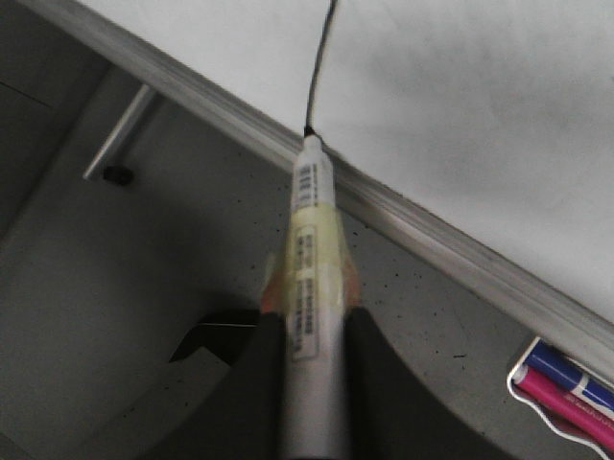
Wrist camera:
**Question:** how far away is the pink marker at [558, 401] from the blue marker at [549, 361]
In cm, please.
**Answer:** 2.4

